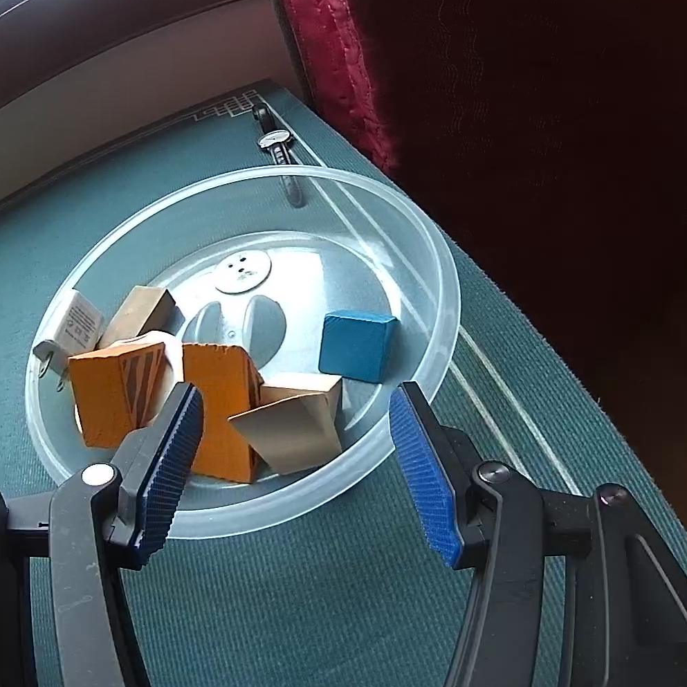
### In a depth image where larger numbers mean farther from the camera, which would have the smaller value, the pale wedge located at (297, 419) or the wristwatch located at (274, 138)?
The pale wedge.

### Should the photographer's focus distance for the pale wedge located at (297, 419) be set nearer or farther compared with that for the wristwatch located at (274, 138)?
Nearer.

